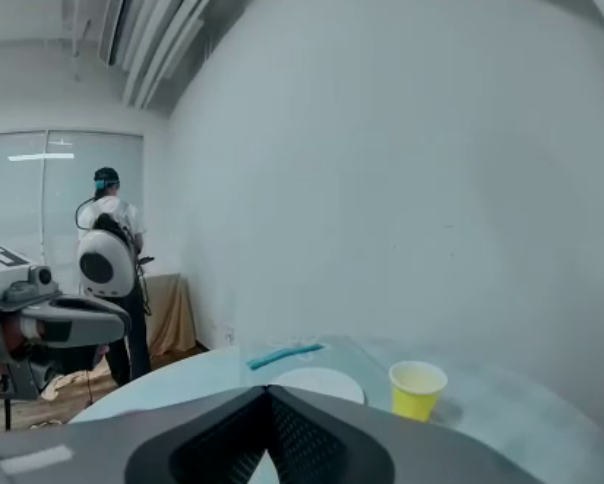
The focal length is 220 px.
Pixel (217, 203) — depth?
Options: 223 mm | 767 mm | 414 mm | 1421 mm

1421 mm

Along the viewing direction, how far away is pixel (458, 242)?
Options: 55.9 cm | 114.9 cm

55.9 cm

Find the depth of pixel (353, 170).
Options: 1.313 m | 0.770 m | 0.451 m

0.770 m

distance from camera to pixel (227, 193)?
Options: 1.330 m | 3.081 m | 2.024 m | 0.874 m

1.330 m

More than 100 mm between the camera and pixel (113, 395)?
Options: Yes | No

Yes

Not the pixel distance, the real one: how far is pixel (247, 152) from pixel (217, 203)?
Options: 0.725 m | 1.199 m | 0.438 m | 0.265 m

0.438 m

